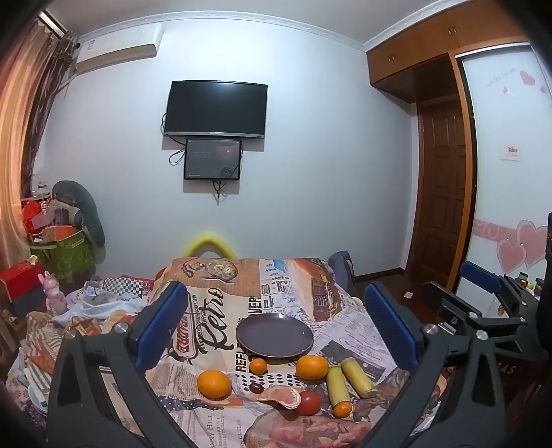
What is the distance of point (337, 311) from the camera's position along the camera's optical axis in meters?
0.611

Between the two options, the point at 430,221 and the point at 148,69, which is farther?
the point at 430,221

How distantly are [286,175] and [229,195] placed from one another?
1.490ft

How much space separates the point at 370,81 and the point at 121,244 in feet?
8.886

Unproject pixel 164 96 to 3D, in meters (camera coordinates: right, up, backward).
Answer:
(-0.840, 0.945, -1.223)

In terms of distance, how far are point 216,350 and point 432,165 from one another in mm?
2379

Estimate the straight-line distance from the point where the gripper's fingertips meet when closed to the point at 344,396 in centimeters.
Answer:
33.8

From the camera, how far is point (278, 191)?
161.3cm

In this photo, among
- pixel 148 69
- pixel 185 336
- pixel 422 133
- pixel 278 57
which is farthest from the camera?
pixel 422 133

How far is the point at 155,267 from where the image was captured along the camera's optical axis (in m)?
1.439

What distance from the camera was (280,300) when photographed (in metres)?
0.669

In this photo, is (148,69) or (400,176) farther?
(400,176)

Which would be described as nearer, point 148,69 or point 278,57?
point 148,69

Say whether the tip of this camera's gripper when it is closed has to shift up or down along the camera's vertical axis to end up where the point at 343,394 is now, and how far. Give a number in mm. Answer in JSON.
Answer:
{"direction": "down", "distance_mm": 281}

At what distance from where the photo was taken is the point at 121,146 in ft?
3.934

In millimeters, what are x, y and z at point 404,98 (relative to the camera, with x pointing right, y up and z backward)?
(1434, 1384, -1749)

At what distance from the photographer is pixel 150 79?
1150 millimetres

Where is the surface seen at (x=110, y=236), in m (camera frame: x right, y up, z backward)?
(-1.302, -0.114, -1.282)

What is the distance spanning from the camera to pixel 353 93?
1.632 m

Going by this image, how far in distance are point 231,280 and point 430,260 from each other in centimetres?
206.2

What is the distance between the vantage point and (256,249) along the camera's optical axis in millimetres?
1650

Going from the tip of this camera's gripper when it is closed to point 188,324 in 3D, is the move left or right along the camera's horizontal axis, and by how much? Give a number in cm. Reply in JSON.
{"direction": "left", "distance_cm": 24.0}

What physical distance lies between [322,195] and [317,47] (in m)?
1.428

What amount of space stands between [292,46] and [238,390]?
217.5cm

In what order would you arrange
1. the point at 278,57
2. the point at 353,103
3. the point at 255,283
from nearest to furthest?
the point at 255,283 → the point at 278,57 → the point at 353,103

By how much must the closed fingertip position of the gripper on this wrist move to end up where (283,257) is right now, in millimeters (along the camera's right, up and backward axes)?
(56, -257, -1598)

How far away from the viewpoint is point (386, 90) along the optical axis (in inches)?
66.31
